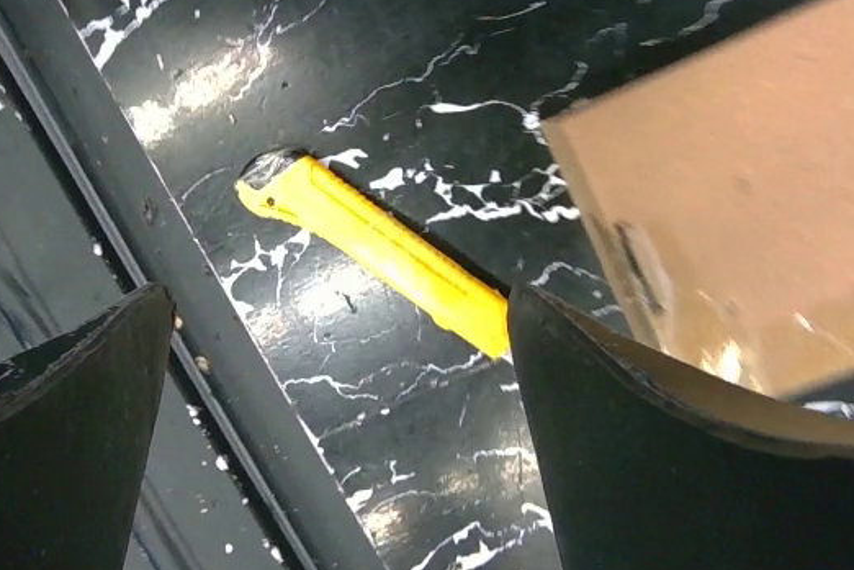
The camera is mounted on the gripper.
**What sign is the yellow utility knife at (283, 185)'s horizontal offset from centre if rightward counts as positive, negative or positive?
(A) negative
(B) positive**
(A) negative

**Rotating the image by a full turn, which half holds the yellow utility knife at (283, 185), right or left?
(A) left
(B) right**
(A) left

